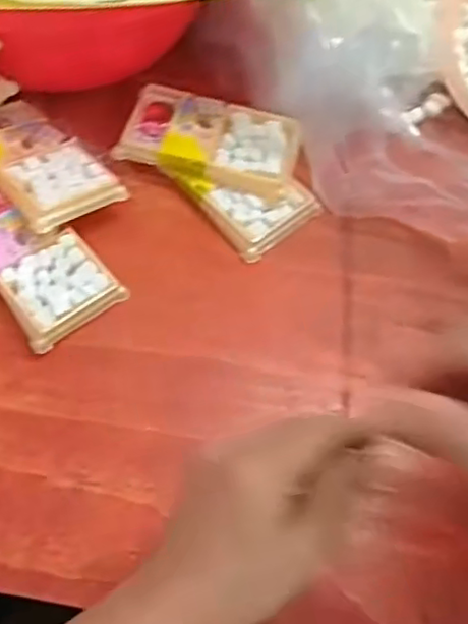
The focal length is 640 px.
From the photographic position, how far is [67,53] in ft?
1.593

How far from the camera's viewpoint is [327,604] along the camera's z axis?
1.251ft

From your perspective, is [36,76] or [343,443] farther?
[36,76]

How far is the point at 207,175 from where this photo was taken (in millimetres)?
496

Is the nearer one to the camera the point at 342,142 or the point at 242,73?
the point at 342,142

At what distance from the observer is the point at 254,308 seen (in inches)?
18.56

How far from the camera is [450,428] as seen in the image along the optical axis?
24.2cm

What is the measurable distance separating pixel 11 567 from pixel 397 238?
0.368 meters

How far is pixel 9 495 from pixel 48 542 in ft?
0.124

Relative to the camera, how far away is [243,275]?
1.581 feet

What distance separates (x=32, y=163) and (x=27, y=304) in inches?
4.34

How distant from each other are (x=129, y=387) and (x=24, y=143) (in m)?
0.200

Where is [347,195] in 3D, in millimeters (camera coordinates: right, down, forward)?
(81, -86, 510)

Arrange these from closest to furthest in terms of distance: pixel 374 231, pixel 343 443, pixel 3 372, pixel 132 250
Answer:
pixel 343 443, pixel 3 372, pixel 132 250, pixel 374 231

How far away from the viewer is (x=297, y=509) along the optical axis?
0.274m

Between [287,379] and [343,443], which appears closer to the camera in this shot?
[343,443]

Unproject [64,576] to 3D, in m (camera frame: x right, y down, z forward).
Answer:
(-0.099, 0.155, 0.358)

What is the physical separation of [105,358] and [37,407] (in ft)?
0.194

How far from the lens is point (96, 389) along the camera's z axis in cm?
42.0

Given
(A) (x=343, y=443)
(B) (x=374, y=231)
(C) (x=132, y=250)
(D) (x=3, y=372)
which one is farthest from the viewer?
(B) (x=374, y=231)

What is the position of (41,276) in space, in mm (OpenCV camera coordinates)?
(-133, -24, 429)

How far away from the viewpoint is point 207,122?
1.673 feet

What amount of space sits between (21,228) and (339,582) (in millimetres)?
305
